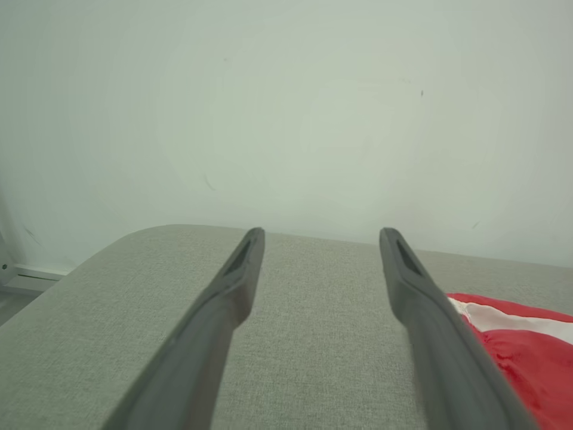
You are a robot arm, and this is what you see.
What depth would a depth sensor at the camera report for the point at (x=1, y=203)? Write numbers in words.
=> sixty-nine centimetres
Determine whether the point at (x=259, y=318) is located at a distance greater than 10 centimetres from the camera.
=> yes
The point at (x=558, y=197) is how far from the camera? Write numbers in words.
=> fifty-two centimetres
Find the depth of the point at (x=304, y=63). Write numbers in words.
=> forty-nine centimetres
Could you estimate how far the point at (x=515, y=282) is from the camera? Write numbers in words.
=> thirty-six centimetres
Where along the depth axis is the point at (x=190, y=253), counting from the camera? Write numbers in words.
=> forty centimetres
